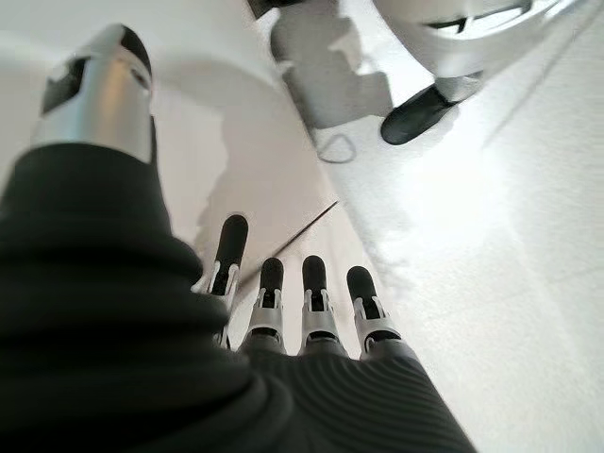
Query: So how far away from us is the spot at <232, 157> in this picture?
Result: 0.226m
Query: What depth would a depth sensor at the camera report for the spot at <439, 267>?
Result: 0.581m
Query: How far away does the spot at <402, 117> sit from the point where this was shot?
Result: 0.528m
